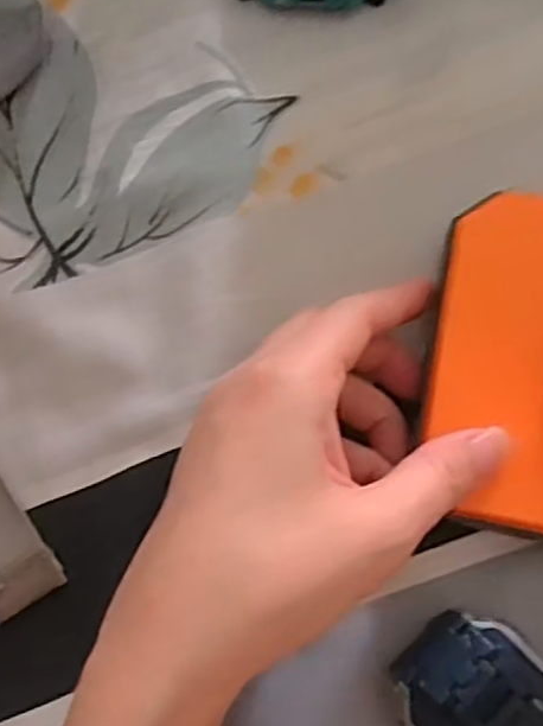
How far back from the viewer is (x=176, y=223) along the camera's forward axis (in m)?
0.28

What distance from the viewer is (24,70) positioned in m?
0.30

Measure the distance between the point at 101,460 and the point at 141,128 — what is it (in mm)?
118

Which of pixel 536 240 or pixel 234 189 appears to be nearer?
pixel 536 240

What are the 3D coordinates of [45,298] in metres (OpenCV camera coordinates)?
(-0.076, -0.021, 0.273)

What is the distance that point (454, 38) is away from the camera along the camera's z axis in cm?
30.4

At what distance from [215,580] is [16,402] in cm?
10.9

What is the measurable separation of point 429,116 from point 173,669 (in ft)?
0.68

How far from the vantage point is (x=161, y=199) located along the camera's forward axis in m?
0.28

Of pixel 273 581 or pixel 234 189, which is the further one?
pixel 234 189

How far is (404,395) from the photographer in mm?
268

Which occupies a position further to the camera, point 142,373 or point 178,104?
point 178,104

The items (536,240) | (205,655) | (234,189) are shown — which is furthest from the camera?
(234,189)

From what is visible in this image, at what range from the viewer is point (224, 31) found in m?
0.30

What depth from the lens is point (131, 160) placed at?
288 millimetres

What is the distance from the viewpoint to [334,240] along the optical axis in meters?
0.28

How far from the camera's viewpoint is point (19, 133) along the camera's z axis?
29.0 cm

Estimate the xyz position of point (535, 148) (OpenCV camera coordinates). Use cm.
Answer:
(8.8, -7.1, 29.0)

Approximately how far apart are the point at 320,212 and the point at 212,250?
0.04 meters

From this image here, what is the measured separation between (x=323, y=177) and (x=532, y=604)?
156mm

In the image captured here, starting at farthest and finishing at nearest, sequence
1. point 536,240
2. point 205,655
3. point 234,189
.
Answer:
point 234,189 → point 536,240 → point 205,655

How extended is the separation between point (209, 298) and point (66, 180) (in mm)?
67

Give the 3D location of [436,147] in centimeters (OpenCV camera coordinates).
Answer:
(5.6, -7.3, 29.3)
